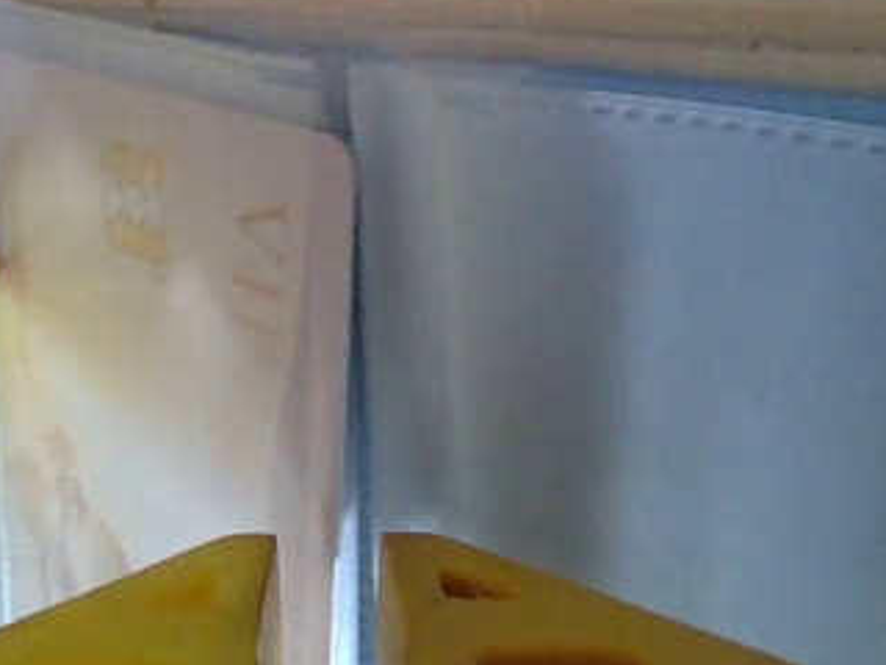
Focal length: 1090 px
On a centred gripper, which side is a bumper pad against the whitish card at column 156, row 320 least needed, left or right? Right
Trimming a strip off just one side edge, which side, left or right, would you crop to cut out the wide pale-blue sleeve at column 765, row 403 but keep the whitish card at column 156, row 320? Right
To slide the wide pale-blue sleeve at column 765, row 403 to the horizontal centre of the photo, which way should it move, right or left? Left
